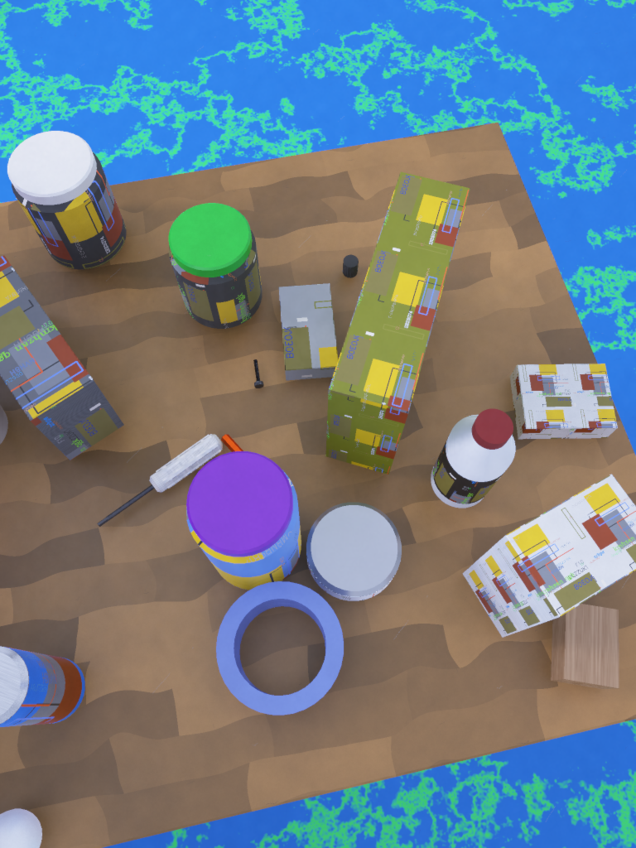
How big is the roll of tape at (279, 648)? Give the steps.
Physical size ≈ 10.4 cm
Edge pixels: (279, 581), (279, 715)
Size in the image = 715 − 581 = 134 px
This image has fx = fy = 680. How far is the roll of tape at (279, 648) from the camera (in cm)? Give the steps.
Distance from the camera = focal length × physical size ÷ size in the image = 680 × 10.4 ÷ 134 = 52.8 cm
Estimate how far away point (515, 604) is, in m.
0.536
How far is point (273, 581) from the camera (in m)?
0.602
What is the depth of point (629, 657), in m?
0.604
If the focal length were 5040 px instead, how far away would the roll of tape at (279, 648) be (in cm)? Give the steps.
Distance from the camera = focal length × physical size ÷ size in the image = 5040 × 10.4 ÷ 134 = 391.2 cm
